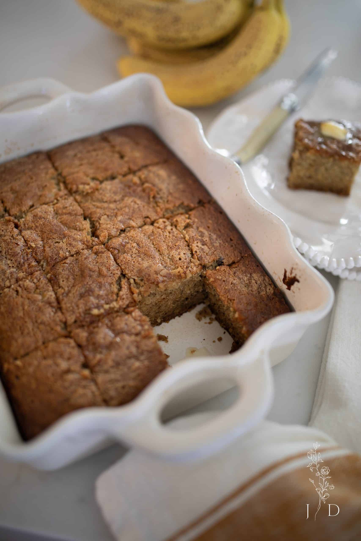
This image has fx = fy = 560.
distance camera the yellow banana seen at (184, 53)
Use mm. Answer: around 599mm
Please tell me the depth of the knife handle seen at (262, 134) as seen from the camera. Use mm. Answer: around 545mm
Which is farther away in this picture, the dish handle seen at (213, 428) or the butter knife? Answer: the butter knife
